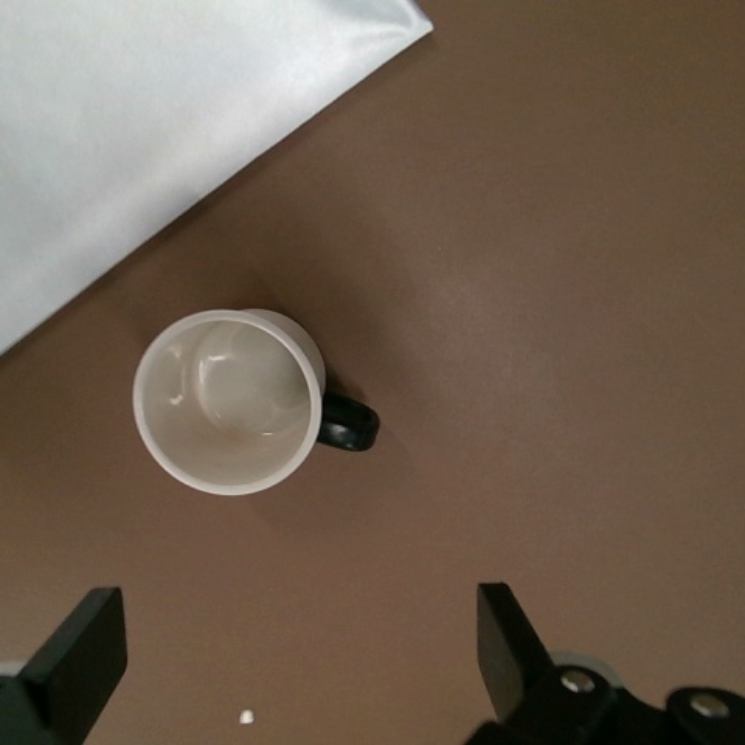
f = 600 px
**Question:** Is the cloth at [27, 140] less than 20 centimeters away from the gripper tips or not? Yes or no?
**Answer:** No.

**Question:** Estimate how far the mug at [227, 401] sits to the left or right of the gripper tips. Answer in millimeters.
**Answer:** Left: 60 millimeters.

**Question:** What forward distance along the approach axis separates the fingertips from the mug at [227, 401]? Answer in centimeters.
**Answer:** 22.5 centimeters.

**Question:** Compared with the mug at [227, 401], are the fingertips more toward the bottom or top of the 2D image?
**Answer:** Bottom.

